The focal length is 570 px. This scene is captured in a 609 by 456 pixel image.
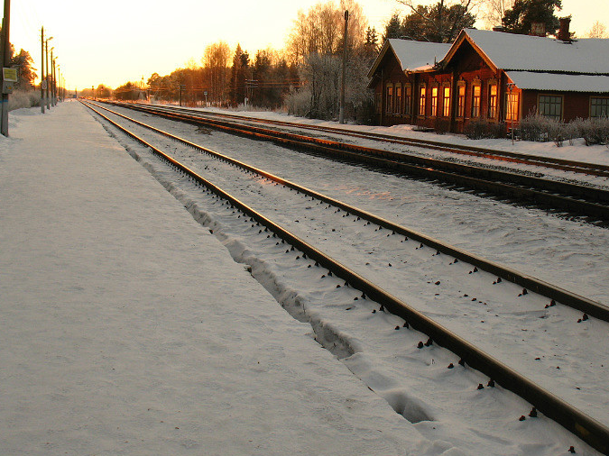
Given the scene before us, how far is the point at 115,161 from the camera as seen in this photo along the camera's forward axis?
16.5m

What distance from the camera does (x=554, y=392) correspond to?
367 cm

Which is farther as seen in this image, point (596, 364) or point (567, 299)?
point (567, 299)

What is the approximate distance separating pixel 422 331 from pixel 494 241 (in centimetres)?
347

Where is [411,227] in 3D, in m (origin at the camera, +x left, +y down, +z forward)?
(-1.61, -0.01, 8.40)

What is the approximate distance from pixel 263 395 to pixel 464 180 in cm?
968

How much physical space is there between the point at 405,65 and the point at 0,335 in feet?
120

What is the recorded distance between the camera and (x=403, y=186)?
12247 millimetres

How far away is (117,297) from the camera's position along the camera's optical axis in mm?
5359

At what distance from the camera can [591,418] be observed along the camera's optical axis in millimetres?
3115

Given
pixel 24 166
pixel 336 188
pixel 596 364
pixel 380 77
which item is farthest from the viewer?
pixel 380 77

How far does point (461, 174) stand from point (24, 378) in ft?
38.7

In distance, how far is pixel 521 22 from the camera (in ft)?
186

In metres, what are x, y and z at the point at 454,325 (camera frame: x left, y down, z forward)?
(-1.26, 0.82, 4.76)

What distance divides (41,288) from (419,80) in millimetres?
35423

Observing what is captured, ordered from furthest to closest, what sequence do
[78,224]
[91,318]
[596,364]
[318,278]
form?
[78,224]
[318,278]
[91,318]
[596,364]

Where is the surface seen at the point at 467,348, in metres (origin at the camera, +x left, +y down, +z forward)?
(-1.16, 0.85, 4.04)

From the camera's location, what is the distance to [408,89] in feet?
129

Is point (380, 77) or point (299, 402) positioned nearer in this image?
point (299, 402)

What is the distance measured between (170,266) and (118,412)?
3106 millimetres

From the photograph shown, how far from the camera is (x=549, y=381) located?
383 centimetres

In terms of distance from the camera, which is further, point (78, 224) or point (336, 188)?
point (336, 188)

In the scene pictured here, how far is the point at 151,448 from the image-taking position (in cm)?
302
